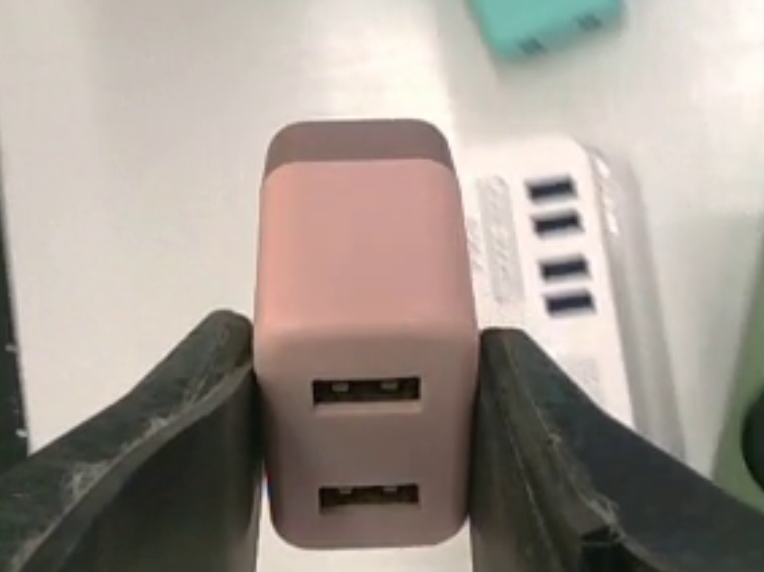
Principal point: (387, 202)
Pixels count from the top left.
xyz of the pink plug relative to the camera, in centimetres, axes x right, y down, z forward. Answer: (-0.2, 0.6, 12.9)
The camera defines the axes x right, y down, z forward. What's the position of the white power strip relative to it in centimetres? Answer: (5.3, 1.6, 28.7)
